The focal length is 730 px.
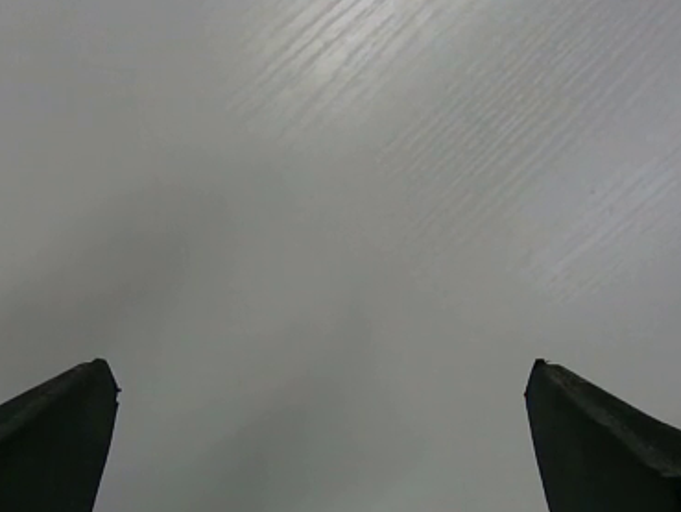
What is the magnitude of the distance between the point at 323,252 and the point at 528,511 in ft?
0.476

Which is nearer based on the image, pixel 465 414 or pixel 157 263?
pixel 157 263

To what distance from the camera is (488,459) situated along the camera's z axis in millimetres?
301

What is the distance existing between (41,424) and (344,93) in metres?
0.186

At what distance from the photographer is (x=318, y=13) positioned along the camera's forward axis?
10.48 inches

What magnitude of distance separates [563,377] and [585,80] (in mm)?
184

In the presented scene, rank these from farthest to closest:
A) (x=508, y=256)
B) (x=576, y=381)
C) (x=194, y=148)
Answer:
(x=508, y=256)
(x=194, y=148)
(x=576, y=381)

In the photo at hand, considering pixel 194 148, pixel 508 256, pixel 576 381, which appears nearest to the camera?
pixel 576 381

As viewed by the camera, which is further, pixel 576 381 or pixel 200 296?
pixel 200 296

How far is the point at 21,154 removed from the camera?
0.858 ft

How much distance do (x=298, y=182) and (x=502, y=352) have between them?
108 millimetres

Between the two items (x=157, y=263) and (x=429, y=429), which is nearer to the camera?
(x=157, y=263)

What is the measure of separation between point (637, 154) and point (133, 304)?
206 mm

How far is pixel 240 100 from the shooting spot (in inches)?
10.53

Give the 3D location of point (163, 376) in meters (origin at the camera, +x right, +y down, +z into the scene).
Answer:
(-0.069, 0.047, 0.280)

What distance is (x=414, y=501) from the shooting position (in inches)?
11.82

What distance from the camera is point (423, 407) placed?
0.965 feet

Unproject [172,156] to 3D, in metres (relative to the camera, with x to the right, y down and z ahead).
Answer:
(-0.061, -0.036, 0.268)

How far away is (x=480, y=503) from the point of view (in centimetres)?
30.4

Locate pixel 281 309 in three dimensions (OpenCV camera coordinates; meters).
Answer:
(-0.023, 0.021, 0.281)

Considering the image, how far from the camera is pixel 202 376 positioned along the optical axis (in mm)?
282

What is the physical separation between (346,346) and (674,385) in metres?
0.144

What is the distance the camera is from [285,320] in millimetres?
282
